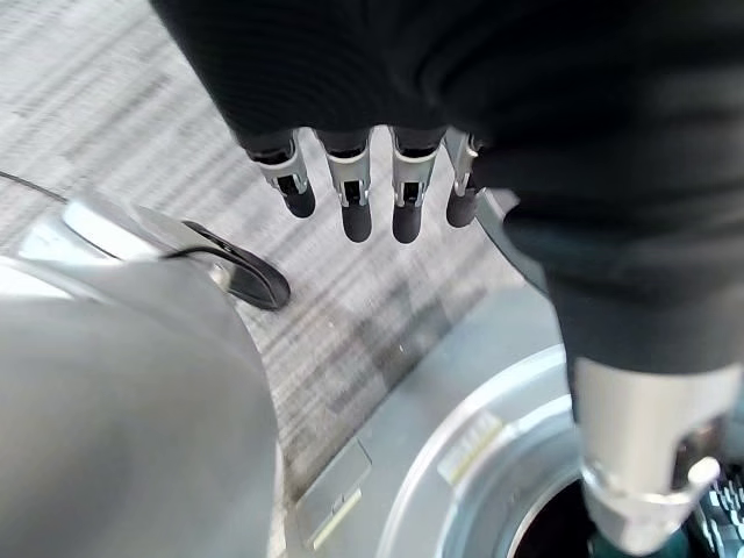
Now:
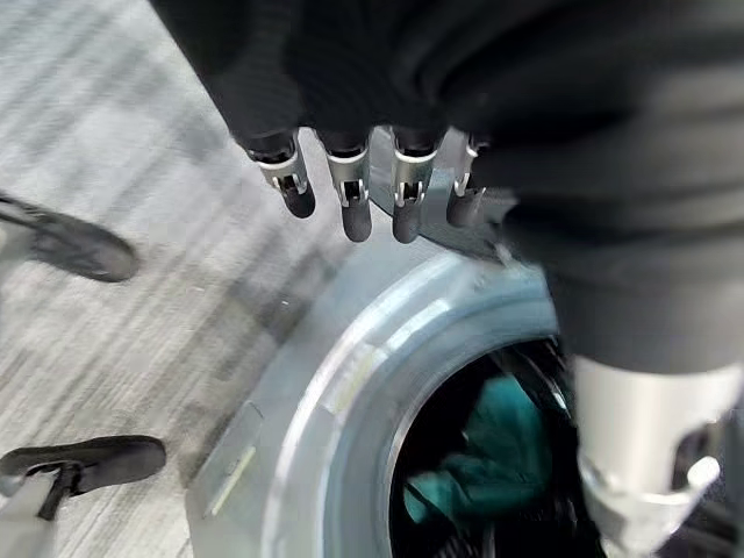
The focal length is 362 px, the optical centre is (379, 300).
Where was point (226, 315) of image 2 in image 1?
[348, 352]
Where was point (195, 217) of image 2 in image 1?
[340, 262]
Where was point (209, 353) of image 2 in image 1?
[329, 385]
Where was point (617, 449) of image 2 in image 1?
on the gripper
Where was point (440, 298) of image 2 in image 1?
hidden
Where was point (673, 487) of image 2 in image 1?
on the gripper
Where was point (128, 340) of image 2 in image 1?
[267, 361]
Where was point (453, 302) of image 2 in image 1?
hidden
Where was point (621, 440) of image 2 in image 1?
on the gripper
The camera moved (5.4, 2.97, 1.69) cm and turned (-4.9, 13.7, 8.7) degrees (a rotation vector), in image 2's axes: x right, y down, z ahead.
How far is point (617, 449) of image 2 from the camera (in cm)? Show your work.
In image 1: it moves with the camera, so can't triangulate
Estimated depth ≈ 7.1 cm
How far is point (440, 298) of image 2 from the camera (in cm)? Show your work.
In image 1: hidden, so can't triangulate
Estimated depth ≈ 39.6 cm
